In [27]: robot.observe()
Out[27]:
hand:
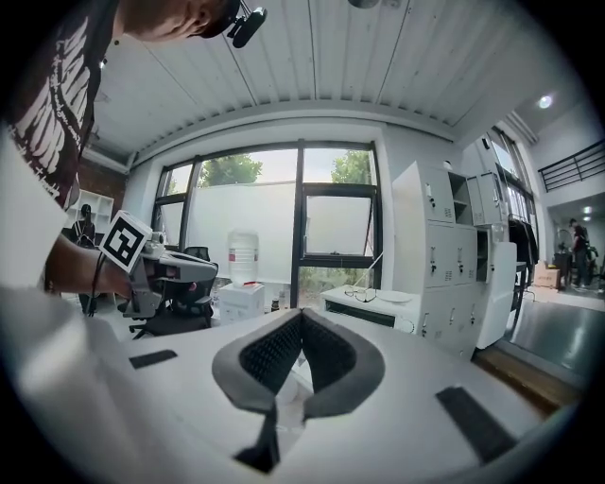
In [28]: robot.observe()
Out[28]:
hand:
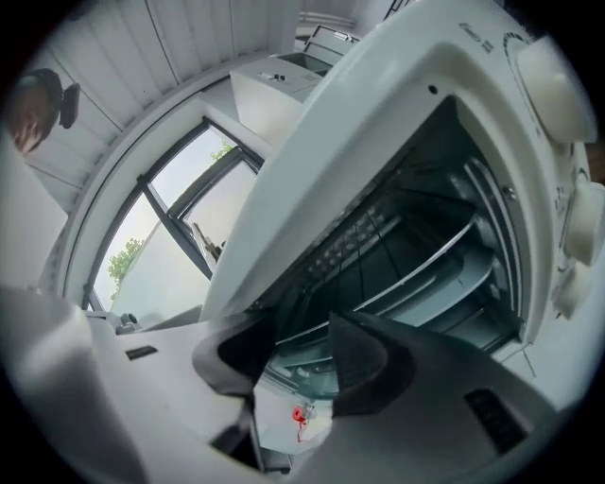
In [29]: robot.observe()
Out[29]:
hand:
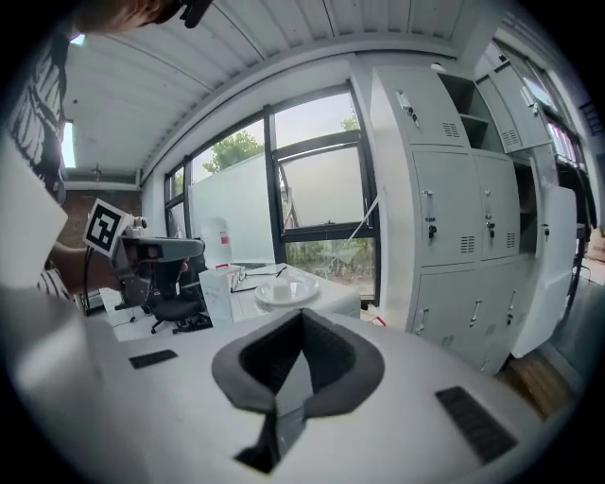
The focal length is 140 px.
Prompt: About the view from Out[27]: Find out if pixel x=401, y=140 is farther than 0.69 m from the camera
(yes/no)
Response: yes

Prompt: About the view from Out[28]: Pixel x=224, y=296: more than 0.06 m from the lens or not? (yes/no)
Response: yes

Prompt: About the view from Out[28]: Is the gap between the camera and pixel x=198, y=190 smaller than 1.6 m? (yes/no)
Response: yes

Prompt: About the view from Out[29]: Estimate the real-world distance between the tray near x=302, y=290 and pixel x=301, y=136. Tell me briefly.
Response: Estimated: 1.53 m.

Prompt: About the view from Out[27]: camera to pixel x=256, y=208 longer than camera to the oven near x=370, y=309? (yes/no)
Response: yes

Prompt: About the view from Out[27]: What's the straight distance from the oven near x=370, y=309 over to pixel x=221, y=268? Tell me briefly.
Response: Around 1.75 m.

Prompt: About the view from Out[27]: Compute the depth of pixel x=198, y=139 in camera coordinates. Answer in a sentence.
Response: Its depth is about 1.50 m.

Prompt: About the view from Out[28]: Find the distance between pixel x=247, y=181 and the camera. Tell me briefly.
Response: 1.24 m from the camera.

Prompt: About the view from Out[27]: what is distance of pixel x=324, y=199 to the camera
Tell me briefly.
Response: 1.68 m.

